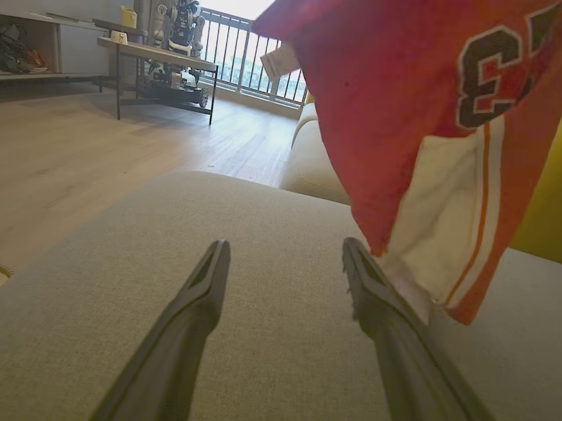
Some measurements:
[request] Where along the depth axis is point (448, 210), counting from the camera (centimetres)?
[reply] roughly 21.4 centimetres
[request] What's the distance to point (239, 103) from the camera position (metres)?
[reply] roughly 3.864 metres
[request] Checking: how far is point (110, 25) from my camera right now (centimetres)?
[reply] roughly 247.1 centimetres
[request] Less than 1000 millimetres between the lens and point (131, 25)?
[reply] no
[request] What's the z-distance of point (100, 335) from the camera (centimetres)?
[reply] roughly 21.6 centimetres
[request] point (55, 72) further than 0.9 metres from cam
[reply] yes
